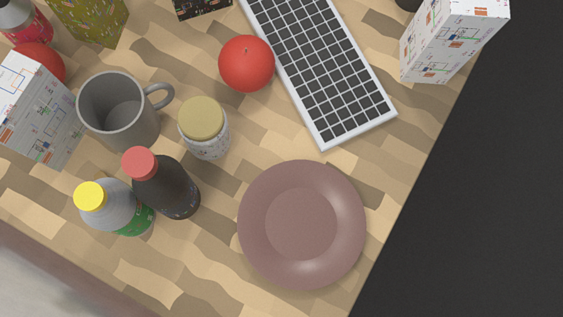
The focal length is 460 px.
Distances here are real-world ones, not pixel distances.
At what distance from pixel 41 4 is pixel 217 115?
37.3 cm

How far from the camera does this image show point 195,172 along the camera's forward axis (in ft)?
2.152

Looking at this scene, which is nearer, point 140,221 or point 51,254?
point 140,221

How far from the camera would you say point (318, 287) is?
0.613 meters

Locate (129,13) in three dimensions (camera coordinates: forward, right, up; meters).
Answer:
(0.708, -0.235, 0.224)

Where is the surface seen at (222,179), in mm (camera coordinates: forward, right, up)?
(655, -85, -30)

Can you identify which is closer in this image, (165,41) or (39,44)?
(39,44)

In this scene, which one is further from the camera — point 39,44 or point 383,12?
point 383,12

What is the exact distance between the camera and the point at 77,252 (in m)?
0.622

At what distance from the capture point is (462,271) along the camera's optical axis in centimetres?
143.4

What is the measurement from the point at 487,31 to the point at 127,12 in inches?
20.09

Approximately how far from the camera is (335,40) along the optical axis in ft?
2.287

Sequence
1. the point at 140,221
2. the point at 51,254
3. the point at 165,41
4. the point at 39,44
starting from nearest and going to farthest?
the point at 140,221
the point at 39,44
the point at 165,41
the point at 51,254

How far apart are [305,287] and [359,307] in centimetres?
85.6

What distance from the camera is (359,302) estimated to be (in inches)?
55.01

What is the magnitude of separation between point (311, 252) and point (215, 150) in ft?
0.634

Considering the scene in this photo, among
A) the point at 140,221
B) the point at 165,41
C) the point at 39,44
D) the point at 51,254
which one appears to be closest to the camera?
the point at 140,221

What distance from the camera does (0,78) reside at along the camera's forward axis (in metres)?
0.492

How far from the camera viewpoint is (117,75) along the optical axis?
22.95 inches

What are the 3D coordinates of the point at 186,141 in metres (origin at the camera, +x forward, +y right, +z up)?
(0.576, -0.119, 0.022)

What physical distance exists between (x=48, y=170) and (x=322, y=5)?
18.57 inches

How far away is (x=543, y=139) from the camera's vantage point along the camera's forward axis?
5.091 ft

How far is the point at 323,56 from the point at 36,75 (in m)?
0.387
